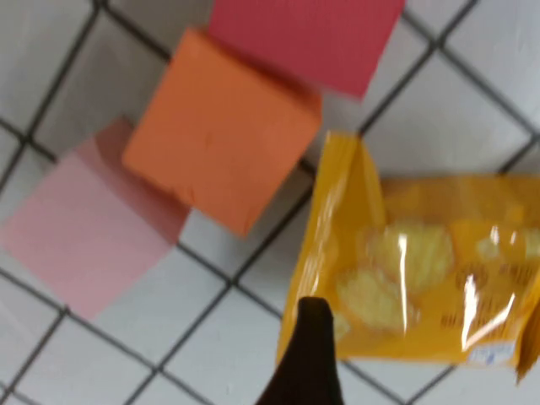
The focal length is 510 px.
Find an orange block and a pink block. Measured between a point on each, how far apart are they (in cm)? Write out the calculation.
Orange block: at (224, 131), depth ≈ 12.8 cm
Pink block: at (93, 228), depth ≈ 13.8 cm
Gap across the image ≈ 4.4 cm
Depth gap = 13.8 - 12.8 = 1.0 cm
Distance = sqrt(gap across the image^2 + depth gap^2) = sqrt(4.4^2 + 1.0^2) = 4.5 cm
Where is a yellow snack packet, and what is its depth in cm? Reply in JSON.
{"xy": [423, 265], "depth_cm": 14.3}
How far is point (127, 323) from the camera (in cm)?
19.4
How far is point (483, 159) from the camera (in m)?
0.161
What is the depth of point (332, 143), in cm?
14.3
